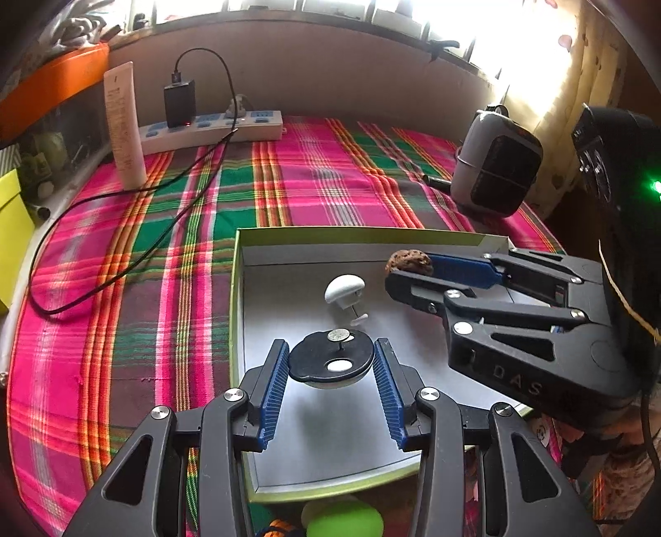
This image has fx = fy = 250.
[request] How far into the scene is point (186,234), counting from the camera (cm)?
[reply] 18.3
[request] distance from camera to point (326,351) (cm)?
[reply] 11.3
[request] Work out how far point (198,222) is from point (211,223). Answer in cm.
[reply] 1.2
